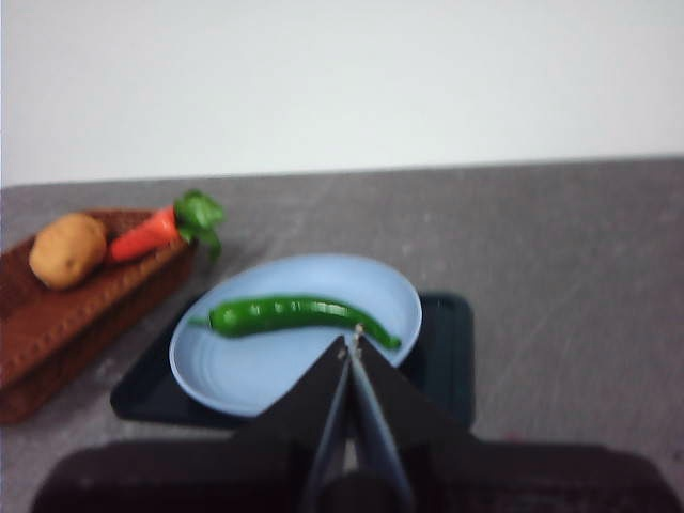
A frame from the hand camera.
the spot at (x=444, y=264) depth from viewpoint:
488 mm
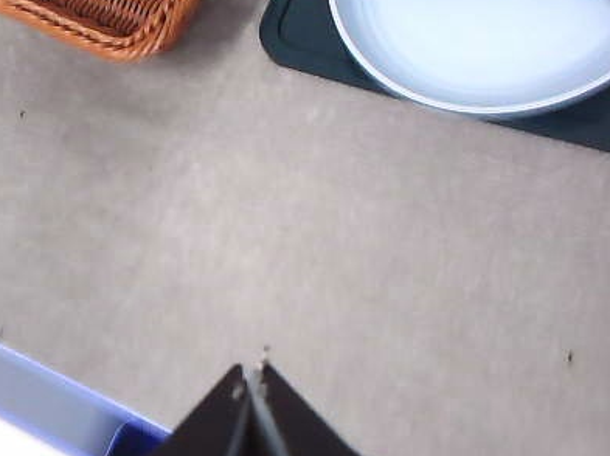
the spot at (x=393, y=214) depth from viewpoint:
416 mm
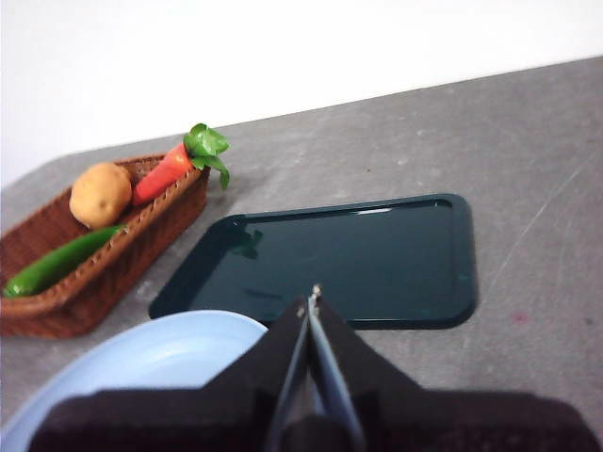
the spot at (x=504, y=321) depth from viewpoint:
268 mm
